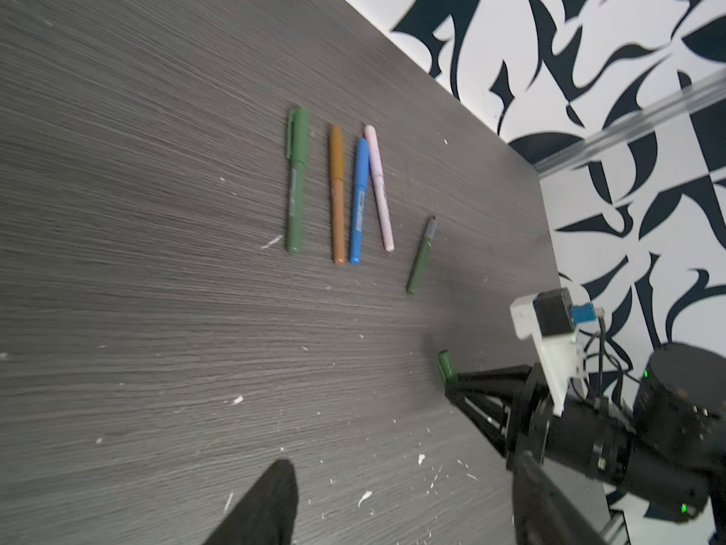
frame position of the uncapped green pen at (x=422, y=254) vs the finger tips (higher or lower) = Higher.
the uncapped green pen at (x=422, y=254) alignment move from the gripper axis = Right 3.3 cm, down 7.4 cm.
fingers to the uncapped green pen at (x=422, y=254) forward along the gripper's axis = 33.3 cm.
